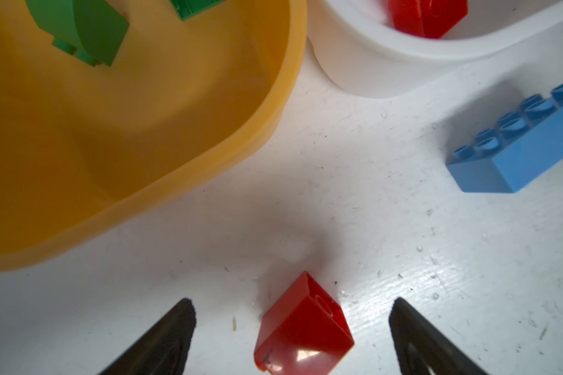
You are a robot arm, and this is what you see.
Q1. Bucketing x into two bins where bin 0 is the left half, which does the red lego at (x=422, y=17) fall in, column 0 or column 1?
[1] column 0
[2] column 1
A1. 2

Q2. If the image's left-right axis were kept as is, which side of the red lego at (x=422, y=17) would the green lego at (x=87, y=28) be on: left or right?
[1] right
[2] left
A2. 2

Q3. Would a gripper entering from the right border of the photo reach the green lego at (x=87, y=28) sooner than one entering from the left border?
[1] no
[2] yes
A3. 1

